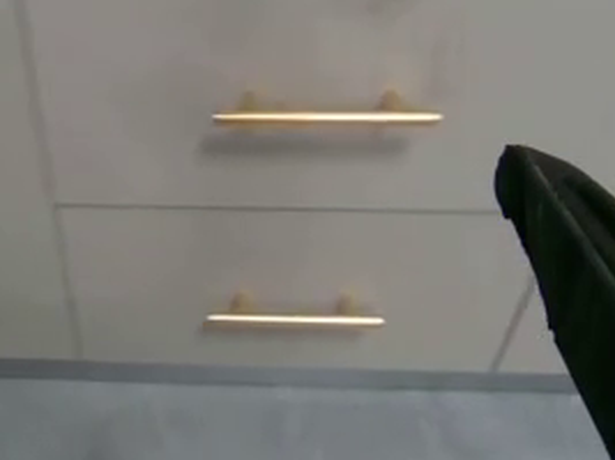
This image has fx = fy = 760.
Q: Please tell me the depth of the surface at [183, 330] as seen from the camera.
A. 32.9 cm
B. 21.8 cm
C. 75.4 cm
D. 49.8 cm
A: C. 75.4 cm
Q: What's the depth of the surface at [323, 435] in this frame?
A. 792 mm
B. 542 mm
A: A. 792 mm
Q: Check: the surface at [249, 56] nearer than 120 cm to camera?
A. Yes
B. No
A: A. Yes
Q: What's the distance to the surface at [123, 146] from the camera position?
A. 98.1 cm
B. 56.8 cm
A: B. 56.8 cm
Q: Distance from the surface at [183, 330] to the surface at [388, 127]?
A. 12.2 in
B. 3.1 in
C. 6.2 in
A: A. 12.2 in
